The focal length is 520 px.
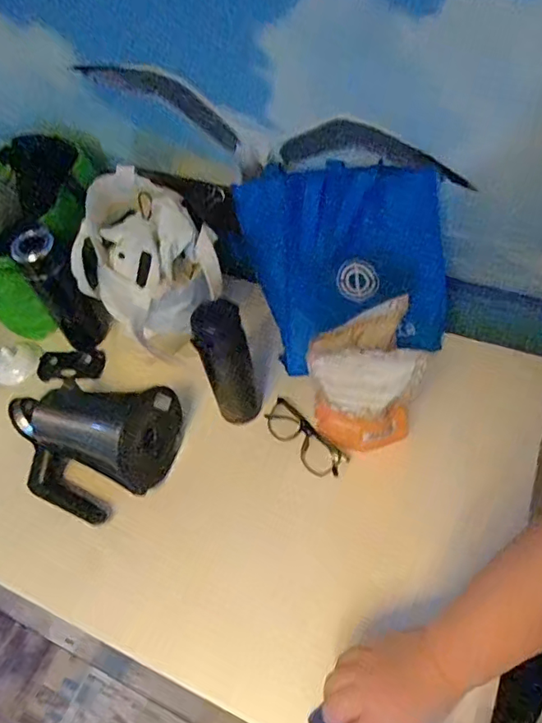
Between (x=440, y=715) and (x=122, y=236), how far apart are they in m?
0.594

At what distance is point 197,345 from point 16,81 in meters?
0.507

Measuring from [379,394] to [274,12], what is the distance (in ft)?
1.446

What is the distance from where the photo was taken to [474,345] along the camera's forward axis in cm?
84.5

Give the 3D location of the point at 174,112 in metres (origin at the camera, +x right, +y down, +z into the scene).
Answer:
(-0.139, -0.359, 0.748)

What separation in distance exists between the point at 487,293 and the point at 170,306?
475mm

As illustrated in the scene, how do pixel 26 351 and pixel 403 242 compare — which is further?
pixel 26 351

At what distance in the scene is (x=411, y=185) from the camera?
2.269ft

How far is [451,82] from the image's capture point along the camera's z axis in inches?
21.18

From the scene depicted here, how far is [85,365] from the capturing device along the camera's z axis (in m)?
0.834

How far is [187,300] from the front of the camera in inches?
26.15

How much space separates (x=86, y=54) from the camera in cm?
71.4

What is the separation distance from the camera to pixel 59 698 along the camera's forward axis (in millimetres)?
1210

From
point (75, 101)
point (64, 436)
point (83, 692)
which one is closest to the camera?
point (64, 436)

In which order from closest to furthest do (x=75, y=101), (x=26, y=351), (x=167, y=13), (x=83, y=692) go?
1. (x=167, y=13)
2. (x=75, y=101)
3. (x=26, y=351)
4. (x=83, y=692)

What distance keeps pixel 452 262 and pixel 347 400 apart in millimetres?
294

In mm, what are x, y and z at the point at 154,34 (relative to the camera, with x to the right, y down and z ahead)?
(-145, -407, 646)

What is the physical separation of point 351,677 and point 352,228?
1.830 feet

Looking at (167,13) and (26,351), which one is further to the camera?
(26,351)

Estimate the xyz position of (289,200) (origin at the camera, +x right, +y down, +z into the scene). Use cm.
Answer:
(2.7, -23.2, 74.3)

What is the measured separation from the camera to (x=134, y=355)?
814 millimetres

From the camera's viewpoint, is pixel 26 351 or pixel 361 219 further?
pixel 26 351

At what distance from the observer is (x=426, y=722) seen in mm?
457
